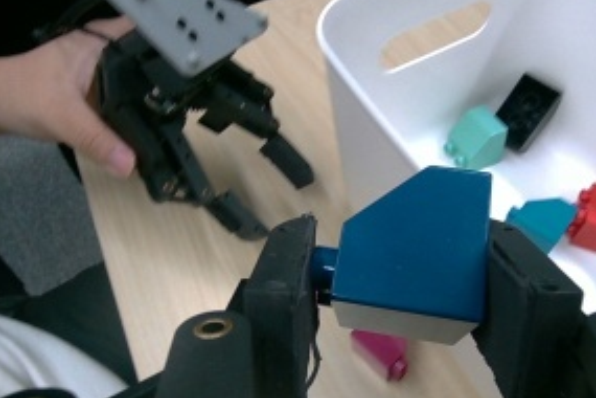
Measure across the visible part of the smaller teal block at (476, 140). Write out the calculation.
Real size ≈ 4.0 cm
Edge pixels: (457, 121), (496, 160)
Apparent size = sqrt((496 - 457)^2 + (160 - 121)^2) = 55 px
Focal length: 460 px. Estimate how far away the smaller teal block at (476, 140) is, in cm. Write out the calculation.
Distance from the camera = focal length * real size / apparent size = 460 * 4.0 / 55 = 33.5 cm
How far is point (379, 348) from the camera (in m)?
0.25
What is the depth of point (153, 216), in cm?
34.3
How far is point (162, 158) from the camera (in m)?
0.25
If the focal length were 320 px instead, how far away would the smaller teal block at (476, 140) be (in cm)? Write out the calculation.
Distance from the camera = focal length * real size / apparent size = 320 * 4.0 / 55 = 23.3 cm
